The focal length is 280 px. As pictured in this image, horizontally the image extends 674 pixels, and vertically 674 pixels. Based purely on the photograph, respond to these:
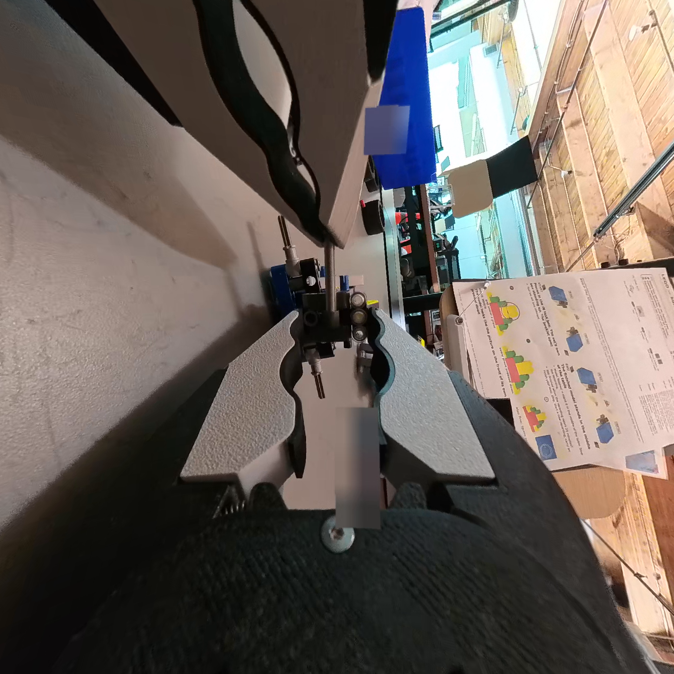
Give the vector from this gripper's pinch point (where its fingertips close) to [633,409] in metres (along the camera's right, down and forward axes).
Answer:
(0.442, 0.122, 0.269)

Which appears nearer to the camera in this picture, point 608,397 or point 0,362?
point 0,362

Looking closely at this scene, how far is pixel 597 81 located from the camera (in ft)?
14.198

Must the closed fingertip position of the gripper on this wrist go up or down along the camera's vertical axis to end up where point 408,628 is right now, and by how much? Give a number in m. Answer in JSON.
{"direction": "down", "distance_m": 0.056}

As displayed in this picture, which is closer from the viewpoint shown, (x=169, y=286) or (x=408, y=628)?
(x=408, y=628)

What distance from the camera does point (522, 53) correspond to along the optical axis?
483.8 centimetres

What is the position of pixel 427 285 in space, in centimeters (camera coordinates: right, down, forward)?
(60.5, -34.8, 189.9)

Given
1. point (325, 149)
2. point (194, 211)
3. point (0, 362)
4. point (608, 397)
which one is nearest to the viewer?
point (0, 362)

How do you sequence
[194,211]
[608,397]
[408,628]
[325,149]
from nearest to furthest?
[408,628]
[325,149]
[194,211]
[608,397]

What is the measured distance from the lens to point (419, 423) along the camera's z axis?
75mm

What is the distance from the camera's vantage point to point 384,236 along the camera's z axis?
1.747ft

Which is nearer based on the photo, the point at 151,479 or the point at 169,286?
the point at 151,479

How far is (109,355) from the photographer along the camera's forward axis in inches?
3.17

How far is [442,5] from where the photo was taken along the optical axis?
4.210 m

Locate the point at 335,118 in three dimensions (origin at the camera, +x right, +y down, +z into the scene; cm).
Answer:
(-0.1, -5.7, 7.4)

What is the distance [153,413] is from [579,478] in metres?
0.519

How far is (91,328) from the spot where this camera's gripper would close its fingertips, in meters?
0.102

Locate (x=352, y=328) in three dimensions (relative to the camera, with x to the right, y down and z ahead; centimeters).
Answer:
(0.8, -0.4, 13.9)

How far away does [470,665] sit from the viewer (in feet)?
0.122

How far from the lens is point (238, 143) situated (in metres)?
0.086

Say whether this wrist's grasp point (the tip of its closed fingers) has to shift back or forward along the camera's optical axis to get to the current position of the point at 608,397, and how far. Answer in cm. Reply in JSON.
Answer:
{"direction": "forward", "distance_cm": 26.7}

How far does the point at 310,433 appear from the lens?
18.4 centimetres

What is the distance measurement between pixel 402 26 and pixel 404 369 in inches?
16.33

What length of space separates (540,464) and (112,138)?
5.91 inches

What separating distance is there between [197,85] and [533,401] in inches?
19.12

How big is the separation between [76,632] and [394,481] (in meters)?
0.063
